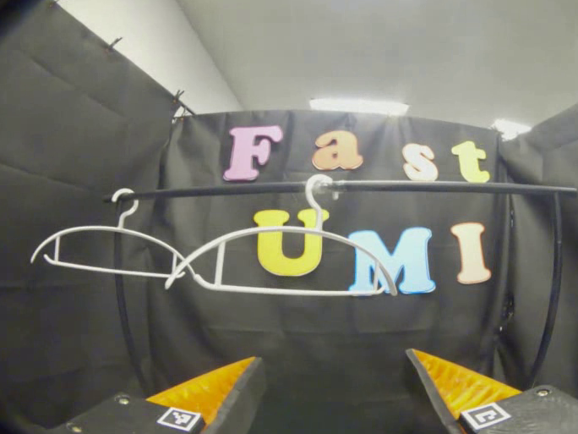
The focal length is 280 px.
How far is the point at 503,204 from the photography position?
42.66 inches

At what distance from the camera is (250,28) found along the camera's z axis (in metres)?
1.920

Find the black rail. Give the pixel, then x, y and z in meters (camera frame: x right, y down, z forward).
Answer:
(432, 187), at (0.259, -0.063, 0.440)

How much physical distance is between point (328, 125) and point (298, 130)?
0.520 feet

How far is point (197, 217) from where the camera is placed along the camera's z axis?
124.0 centimetres

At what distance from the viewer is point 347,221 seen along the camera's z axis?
1.158m

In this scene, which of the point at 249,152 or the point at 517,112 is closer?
the point at 249,152

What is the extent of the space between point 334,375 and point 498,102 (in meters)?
3.356

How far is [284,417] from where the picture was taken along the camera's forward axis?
91.9 cm

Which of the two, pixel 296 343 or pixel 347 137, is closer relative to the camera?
pixel 296 343

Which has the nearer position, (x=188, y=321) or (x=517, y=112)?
(x=188, y=321)

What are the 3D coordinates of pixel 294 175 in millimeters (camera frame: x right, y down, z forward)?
(23, -226, 1283)

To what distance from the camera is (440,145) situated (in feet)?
3.978

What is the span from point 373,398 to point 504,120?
359.2 cm

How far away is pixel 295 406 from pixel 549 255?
56.37 inches

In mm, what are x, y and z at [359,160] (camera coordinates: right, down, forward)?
(338, -316, 1255)

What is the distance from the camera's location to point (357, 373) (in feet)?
3.127

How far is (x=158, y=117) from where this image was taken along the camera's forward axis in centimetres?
132.3
